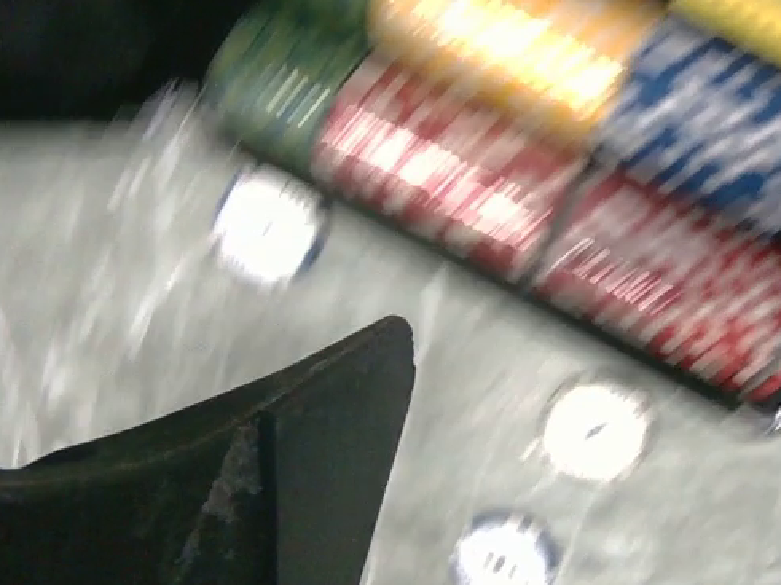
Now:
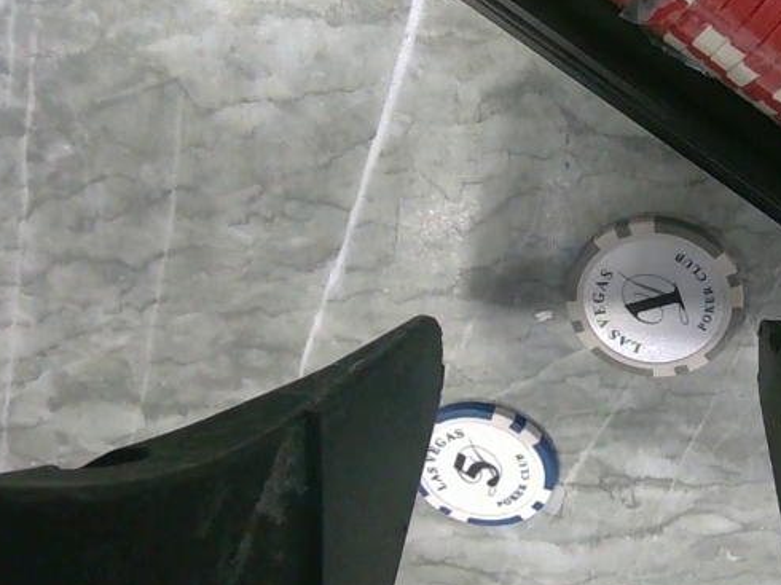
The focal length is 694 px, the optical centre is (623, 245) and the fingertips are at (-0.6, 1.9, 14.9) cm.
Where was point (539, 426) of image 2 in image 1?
[540, 523]
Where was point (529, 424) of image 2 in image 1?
[532, 524]
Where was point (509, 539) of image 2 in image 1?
out of view
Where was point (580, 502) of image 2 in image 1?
[575, 581]
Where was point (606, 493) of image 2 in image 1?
[593, 569]
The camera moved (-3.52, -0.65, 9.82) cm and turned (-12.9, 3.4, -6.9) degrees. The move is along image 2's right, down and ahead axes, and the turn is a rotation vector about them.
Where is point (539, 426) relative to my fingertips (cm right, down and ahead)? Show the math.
Match in image 1: (540, 523)
Lens distortion: small
With the camera's turn undone = (540, 523) rotated by (12.9, -3.4, 6.9) degrees = (482, 343)
Disparity in y = 343 − 426 = -83 px
Pixels from centre = 343 − 245 = 98 px
Depth = (focal length × move down − pixels from centre × move ahead) ÷ disparity = (694 × (-0.65) − 98 × 9.82) ÷ (-83) = (-451.1 − 962.36) ÷ (-83) = -1413.46 ÷ (-83) = 17.0 cm
Right of the camera = (x − centre x) × depth ÷ focal length = (539 − 623) × 17.0 ÷ 694 = -2.1 cm
Down from the camera = (y − centre y) × depth ÷ focal length = (426 − 245) × 17.0 ÷ 694 = 4.4 cm
From the fingertips = (right, down, depth) − fingertips = (-2.1, 4.4, 17.0) − (-0.6, 1.9, 14.9) = (-1.5, 2.5, 2.1) cm
Is that point where the fingertips would close? no
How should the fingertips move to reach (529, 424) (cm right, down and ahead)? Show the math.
Match in image 1: (532, 524)
Lens distortion: small
With the camera's turn undone = (532, 524) rotated by (12.9, -3.4, 6.9) degrees = (474, 343)
Disparity in y = 343 − 424 = -81 px
Pixels from centre = 343 − 245 = 98 px
Depth = (focal length × move down − pixels from centre × move ahead) ÷ disparity = (694 × (-0.65) − 98 × 9.82) ÷ (-81) = (-451.1 − 962.36) ÷ (-81) = -1413.46 ÷ (-81) = 17.5 cm
Right of the camera = (x − centre x) × depth ÷ focal length = (529 − 623) × 17.5 ÷ 694 = -2.4 cm
Down from the camera = (y − centre y) × depth ÷ focal length = (424 − 245) × 17.5 ÷ 694 = 4.5 cm
From the fingertips = (right, down, depth) − fingertips = (-2.4, 4.5, 17.5) − (-0.6, 1.9, 14.9) = (-1.8, 2.6, 2.6) cm
Is that point where the fingertips would close? no
